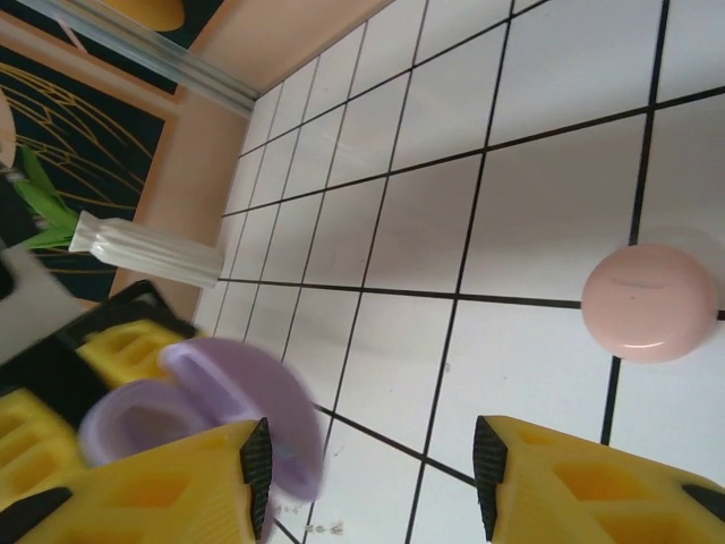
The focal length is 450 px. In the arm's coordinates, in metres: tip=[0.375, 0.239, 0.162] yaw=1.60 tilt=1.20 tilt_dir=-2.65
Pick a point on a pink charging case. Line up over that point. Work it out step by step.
Pink charging case: pixel (649, 303)
Spot straight below the gripper: (657, 480)
Gap right in the image ≈ 0.026 m
Gap up in the image ≈ 0.061 m
Image right, in the arm's axes = (cos(yaw), sin(yaw)) = (cos(1.60), sin(1.60)) = (-0.029, 1.000)
Image up, in the arm's axes = (-sin(yaw), cos(yaw)) = (-1.000, -0.029)
Move = gap right * image right + gap up * image up = 0.026 * (-0.029, 1.000) + 0.061 * (-1.000, -0.029) = (-0.062, 0.024) m
Goal = tip + move = (0.375, 0.239) + (-0.062, 0.024) = (0.313, 0.263) m
Length of the move = sqrt((-0.062)^2 + 0.024^2) = 0.066 m
Lined up before moving (within 0.02 m)? 0.066 >= 0.02, so no
